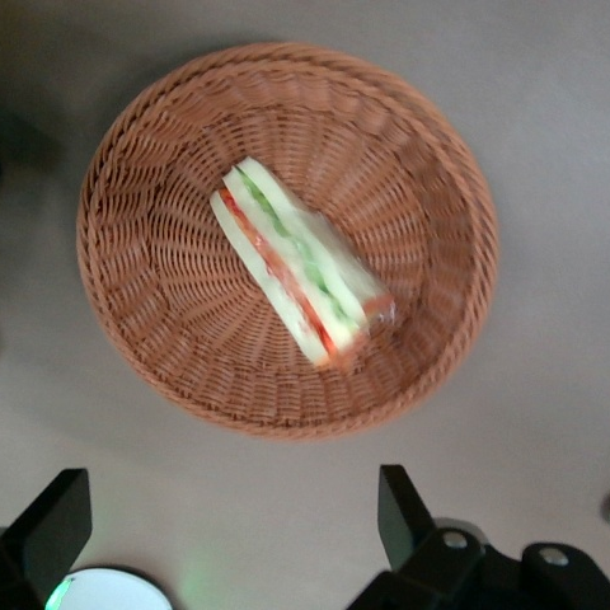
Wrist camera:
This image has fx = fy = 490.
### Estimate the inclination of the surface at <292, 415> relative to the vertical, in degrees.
33 deg.

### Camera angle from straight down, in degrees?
26 deg.

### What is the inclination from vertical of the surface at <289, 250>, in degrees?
43 deg.

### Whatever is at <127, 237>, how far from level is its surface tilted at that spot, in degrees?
63 deg.

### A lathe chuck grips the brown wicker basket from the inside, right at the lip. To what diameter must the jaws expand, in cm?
27.2cm.

